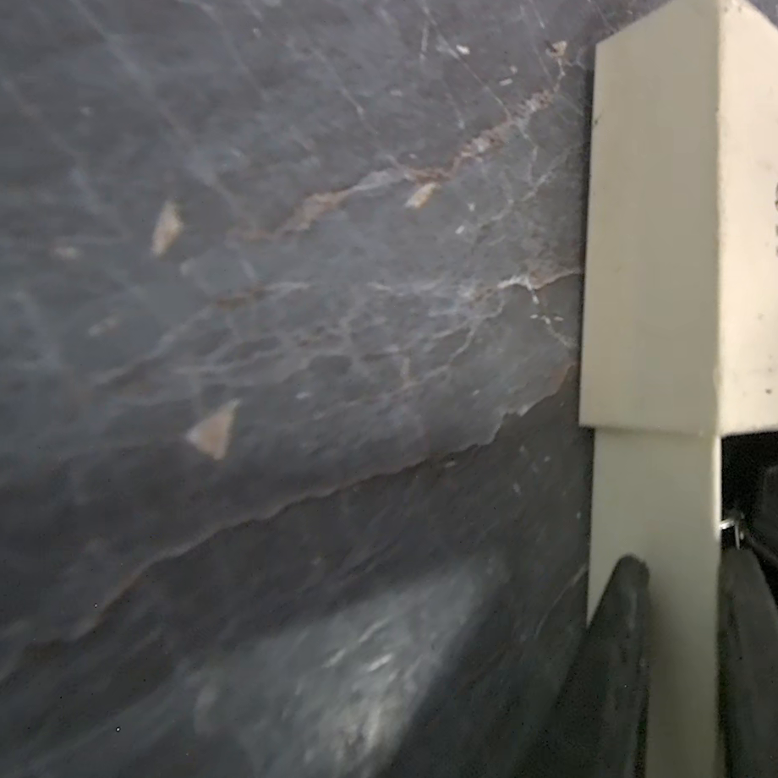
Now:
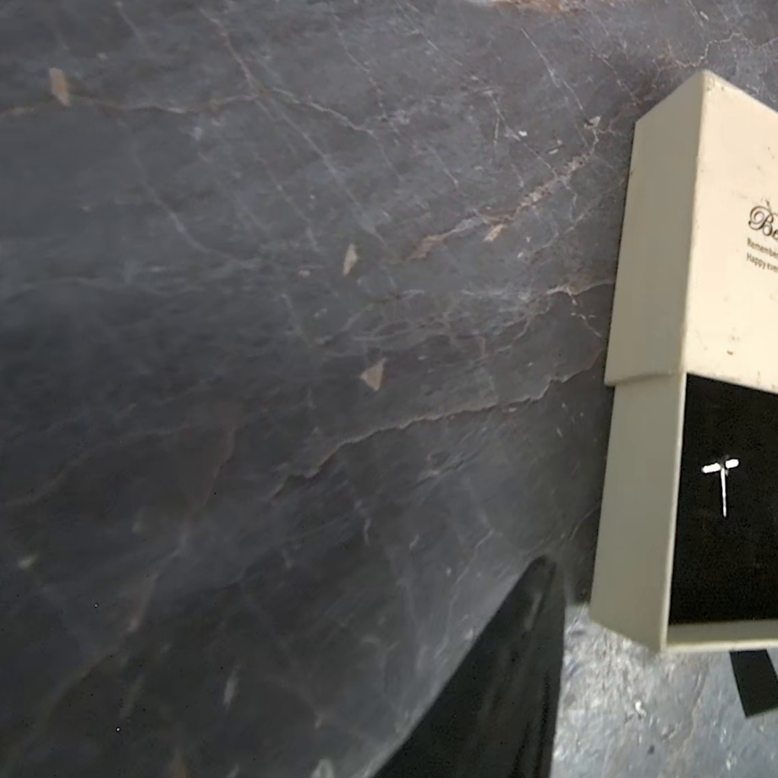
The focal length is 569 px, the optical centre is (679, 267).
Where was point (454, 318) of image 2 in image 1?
[359, 327]
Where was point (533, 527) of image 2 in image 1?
[481, 636]
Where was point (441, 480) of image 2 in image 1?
[337, 594]
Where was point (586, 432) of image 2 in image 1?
[552, 483]
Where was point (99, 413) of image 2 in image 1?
out of view
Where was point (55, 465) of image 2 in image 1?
out of view
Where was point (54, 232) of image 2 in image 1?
out of view
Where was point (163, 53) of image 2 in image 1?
out of view
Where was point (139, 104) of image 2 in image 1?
out of view
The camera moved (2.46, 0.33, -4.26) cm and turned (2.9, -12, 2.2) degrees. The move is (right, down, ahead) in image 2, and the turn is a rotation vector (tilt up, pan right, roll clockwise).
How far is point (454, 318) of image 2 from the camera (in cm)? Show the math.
In image 1: (359, 327)
Lens distortion: small
With the camera's turn undone = (359, 327) rotated by (-2.9, 12, -2.2) degrees = (502, 359)
Disparity in x = 502 - 454 = 48 px
Pixels from centre = 502 - 679 = -177 px
Depth = (focal length * move right - pixels from centre * move ahead) / disparity = (569 * 2.46 - (-177) * (-4.26)) / 48 = (1399.74 - 754.02) / 48 = 645.72 / 48 = 13.5 cm
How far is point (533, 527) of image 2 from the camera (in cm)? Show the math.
In image 1: (481, 636)
Lens distortion: small, but non-square pixels can throw off triangulation
Depth ~ 13.6 cm
